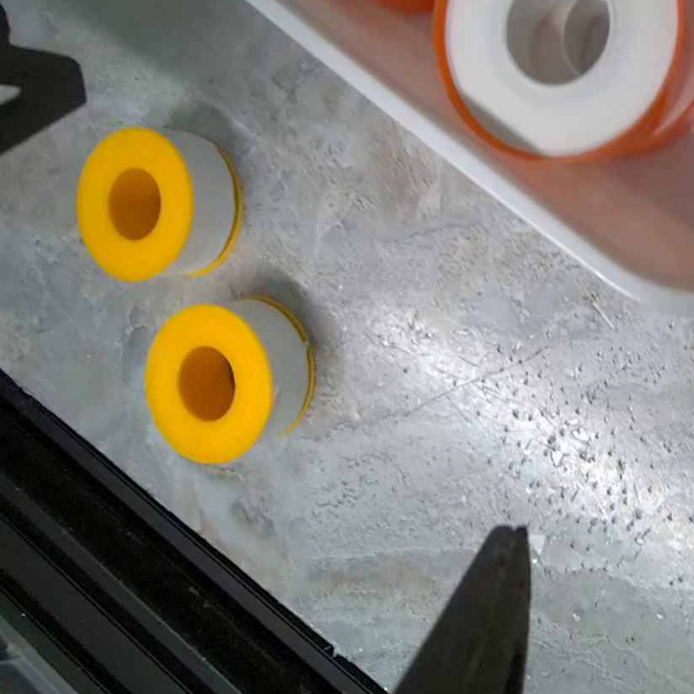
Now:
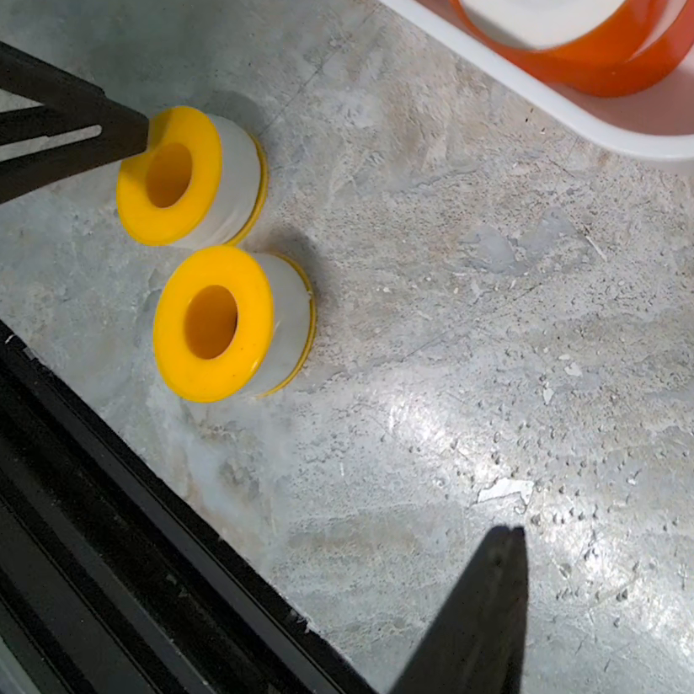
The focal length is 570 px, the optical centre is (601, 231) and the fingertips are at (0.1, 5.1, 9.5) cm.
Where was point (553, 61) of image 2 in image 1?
[562, 162]
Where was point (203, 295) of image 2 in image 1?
[195, 355]
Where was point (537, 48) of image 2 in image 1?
[543, 152]
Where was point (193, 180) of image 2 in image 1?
[163, 212]
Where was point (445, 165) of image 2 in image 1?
[441, 216]
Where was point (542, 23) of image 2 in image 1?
[549, 123]
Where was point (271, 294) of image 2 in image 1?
[267, 359]
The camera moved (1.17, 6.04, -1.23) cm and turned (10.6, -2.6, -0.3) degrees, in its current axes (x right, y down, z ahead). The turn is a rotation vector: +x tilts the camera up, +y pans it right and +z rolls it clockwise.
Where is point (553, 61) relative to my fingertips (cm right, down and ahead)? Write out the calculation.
Match in image 1: (562, 162)
Lens distortion: small
Without the rotation = (562, 162) rotated by (-10.6, 2.6, 0.3) degrees = (588, 268)
Disparity in y = 268 − 61 = 207 px
Pixels from centre = 268 − 231 = 37 px
Depth = (focal length × move down − pixels from centre × move ahead) / disparity = (570 × 6.04 − 37 × (-1.23)) / 207 = (3442.8 − (-45.51)) / 207 = 3488.31 / 207 = 16.9 cm
Right of the camera ≈ -1.4 cm
Down from the camera ≈ -4.7 cm
From the fingertips = (right, down, depth) − fingertips = (-1.4, -4.7, 16.9) − (0.1, 5.1, 9.5) = (-1.5, -9.8, 7.4) cm
Would closing now pinch that exact spot? no
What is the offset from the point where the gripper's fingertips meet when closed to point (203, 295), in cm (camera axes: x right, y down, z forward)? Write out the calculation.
Match in image 1: (195, 355)
Lens distortion: small
Without the rotation = (195, 355) rotated by (-10.6, 2.6, 0.3) degrees = (210, 463)
Disparity in y = 463 − 295 = 168 px
Pixels from centre = 463 − 231 = 232 px
Depth = (focal length × move down − pixels from centre × move ahead) / disparity = (570 × 6.04 − 232 × (-1.23)) / 168 = (3442.8 − (-285.36)) / 168 = 3728.16 / 168 = 22.2 cm
Right of the camera ≈ -15.6 cm
Down from the camera ≈ 2.3 cm
From the fingertips = (right, down, depth) − fingertips = (-15.6, 2.3, 22.2) − (0.1, 5.1, 9.5) = (-15.7, -2.8, 12.7) cm
Would closing now pinch that exact spot? no
